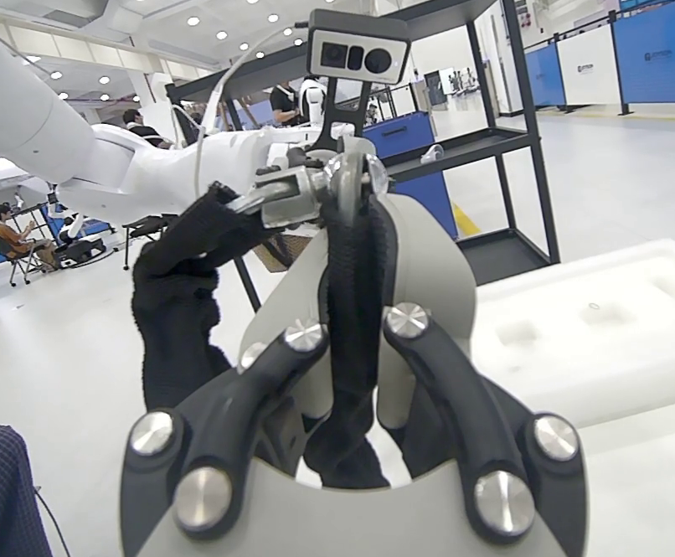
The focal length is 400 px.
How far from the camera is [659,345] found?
1.108 ft

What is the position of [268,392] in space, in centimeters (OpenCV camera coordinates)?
(-1.4, 2.1, 7.9)

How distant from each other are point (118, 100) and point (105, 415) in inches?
223.58

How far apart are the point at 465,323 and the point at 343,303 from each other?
32 mm

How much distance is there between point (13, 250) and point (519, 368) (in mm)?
5894

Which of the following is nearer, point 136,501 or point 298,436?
point 136,501

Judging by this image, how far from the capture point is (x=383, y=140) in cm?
205.0

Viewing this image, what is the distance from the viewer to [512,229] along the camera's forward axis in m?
1.316

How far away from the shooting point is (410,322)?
0.282ft

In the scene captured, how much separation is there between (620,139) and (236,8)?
564.9 centimetres

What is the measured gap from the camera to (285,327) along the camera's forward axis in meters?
0.095

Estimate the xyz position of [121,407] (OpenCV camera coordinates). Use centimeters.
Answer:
(-90.7, 52.8, 178.0)

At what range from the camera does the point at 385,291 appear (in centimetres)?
10.1

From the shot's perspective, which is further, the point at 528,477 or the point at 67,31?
the point at 67,31

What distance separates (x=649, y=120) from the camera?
3.580 metres

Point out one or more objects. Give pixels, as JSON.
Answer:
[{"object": "cable", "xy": [169, 302]}, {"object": "lock", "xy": [316, 191]}]

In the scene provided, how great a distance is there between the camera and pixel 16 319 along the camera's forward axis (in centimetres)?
337.8
